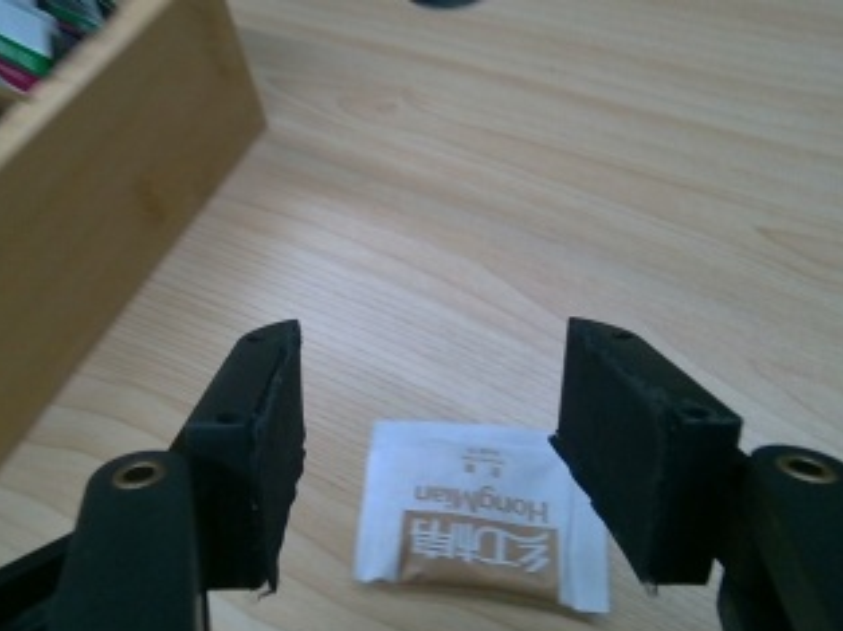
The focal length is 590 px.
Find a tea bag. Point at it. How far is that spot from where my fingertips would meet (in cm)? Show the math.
Where the fingertips would meet: pixel (429, 355), depth ≈ 11.2 cm
Tea bag: pixel (481, 522), depth ≈ 17.0 cm
Ahead = object depth − fingertip depth = 17.0 − 11.2 = 5.8 cm
Right of the fingertips ≈ 2.0 cm
Down from the fingertips ≈ 5.2 cm
Total distance = √(ahead² + right² + down²) = √(5.8² + 2.0² + 5.2²) = 8.0 cm
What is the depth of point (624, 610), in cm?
15.7
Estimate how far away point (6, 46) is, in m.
0.174
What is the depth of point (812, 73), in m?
0.249
